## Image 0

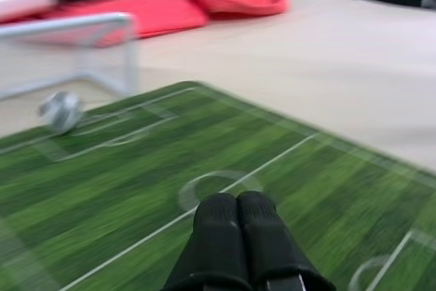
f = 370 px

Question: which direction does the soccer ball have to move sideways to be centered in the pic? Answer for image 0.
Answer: Right.

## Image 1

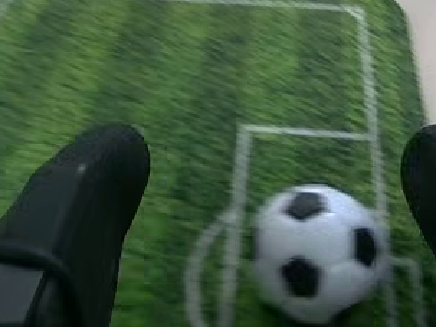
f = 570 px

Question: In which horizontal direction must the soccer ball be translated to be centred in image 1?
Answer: Left.

